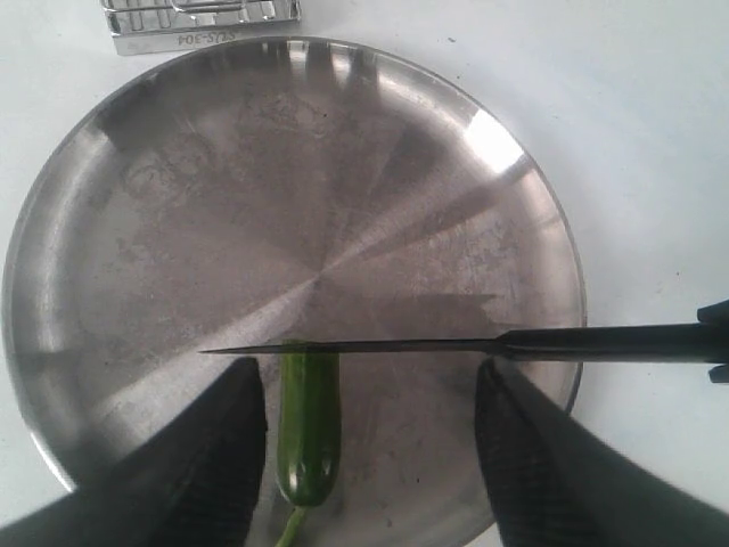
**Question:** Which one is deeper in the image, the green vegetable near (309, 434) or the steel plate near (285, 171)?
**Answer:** the steel plate

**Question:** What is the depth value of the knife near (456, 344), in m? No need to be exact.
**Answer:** ~0.27 meters

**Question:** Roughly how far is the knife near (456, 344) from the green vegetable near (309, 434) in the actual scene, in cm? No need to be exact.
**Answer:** ~9 centimeters

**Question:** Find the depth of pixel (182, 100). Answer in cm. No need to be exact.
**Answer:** ~29 centimeters

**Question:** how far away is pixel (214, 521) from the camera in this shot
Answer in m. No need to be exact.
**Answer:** ~0.08 meters

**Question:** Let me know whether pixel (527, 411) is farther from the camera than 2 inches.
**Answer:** yes

